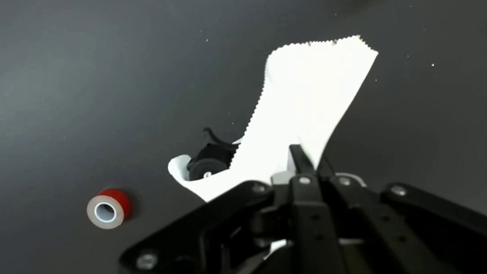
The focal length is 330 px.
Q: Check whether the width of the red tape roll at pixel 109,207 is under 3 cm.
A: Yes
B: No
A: B: No
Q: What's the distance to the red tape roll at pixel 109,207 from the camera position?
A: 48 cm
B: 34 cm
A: A: 48 cm
